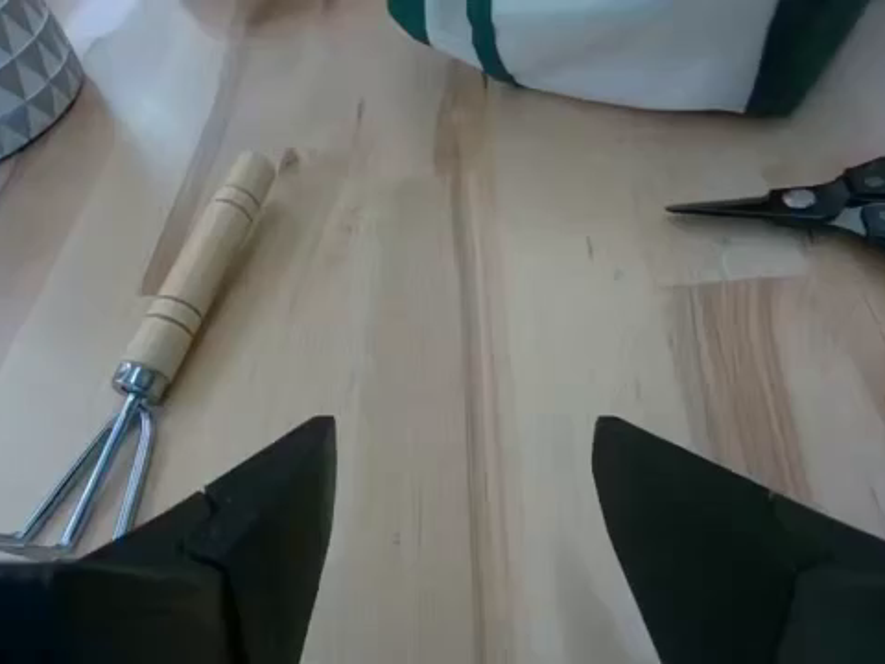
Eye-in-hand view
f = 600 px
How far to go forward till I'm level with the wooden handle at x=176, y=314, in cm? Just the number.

8.3

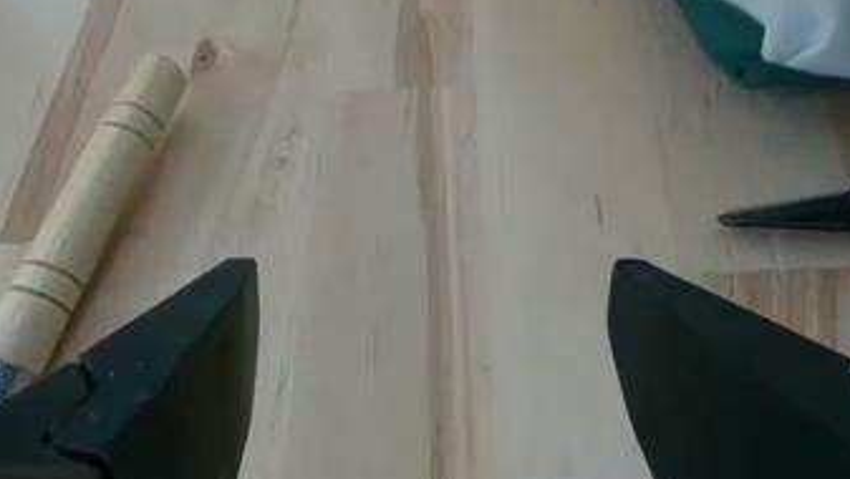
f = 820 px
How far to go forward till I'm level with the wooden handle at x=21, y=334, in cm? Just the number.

6.4

